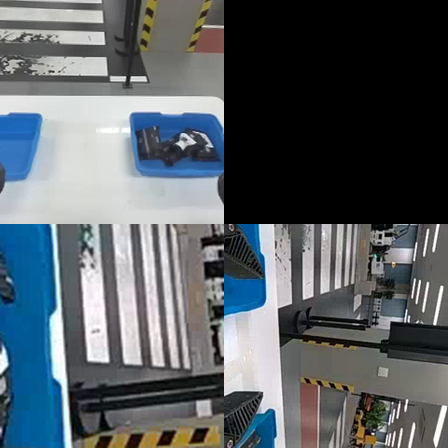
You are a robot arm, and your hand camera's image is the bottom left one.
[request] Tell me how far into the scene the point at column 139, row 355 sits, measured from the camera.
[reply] ~3.96 m
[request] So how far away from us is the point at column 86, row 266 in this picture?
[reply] ~2.96 m
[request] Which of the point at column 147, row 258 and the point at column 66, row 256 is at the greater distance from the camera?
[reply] the point at column 147, row 258
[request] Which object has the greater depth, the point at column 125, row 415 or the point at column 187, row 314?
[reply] the point at column 187, row 314
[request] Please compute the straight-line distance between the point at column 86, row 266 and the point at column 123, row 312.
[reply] ~0.79 m
